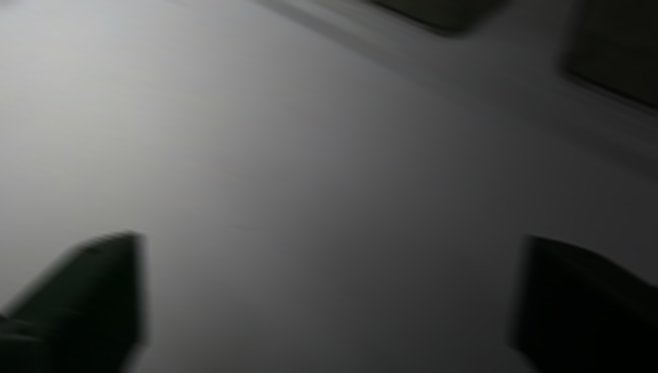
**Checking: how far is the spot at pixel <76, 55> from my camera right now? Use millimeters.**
234 mm

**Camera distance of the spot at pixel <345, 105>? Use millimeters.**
201 mm

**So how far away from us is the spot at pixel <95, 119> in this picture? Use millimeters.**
202 mm

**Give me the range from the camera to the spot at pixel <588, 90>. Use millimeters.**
201 mm

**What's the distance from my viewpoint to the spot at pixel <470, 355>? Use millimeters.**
133 mm

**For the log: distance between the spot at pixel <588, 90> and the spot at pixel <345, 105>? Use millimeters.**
89 mm

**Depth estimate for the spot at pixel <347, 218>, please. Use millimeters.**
164 mm

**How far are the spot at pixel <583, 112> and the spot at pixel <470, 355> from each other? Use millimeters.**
107 mm

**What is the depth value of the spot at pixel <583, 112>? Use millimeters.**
193 mm

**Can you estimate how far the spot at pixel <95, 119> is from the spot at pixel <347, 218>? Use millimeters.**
114 mm

